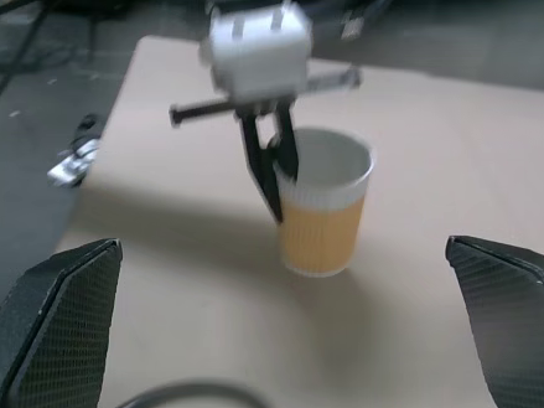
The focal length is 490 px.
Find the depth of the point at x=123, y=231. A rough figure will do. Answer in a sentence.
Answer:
It's roughly 38 centimeters from the lens.
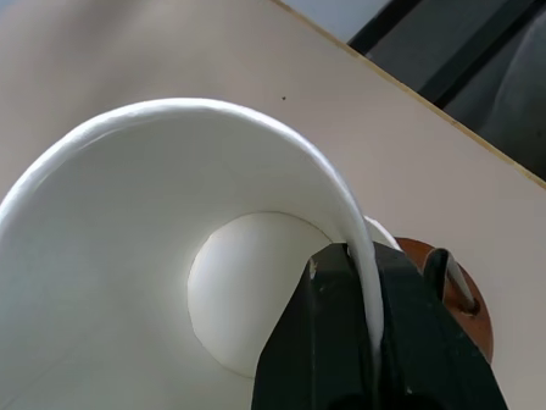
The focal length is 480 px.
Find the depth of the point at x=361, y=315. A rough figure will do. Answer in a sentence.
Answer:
It's roughly 6 centimeters from the lens.
